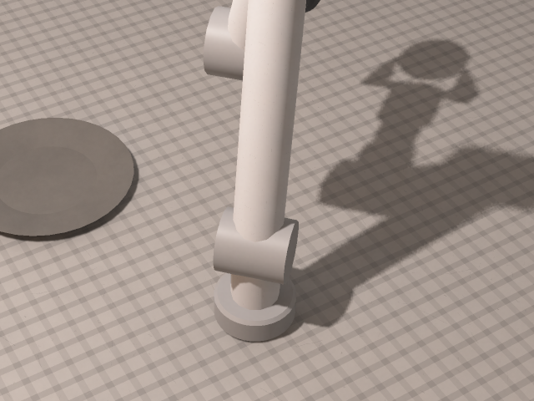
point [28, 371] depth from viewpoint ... 1.16 meters.
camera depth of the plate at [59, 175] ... 1.38 meters.
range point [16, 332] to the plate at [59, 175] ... 0.26 meters.
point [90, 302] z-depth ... 1.23 meters.
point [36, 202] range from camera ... 1.34 meters.
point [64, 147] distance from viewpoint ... 1.42 meters.
